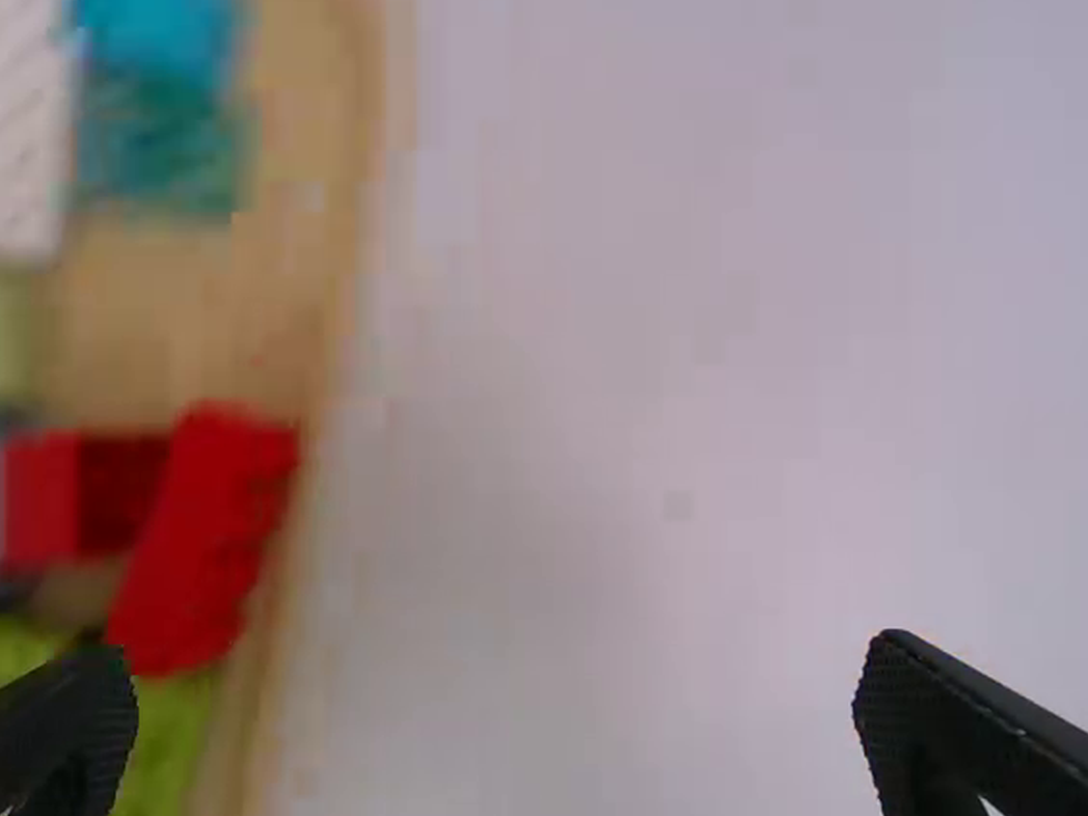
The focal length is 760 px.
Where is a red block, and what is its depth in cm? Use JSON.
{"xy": [203, 543], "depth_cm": 17.9}
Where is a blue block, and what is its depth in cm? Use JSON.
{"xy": [157, 14], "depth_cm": 19.8}
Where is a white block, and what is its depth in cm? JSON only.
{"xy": [6, 97], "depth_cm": 20.0}
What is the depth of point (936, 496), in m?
0.216
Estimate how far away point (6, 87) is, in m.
0.201
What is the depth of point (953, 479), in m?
0.216
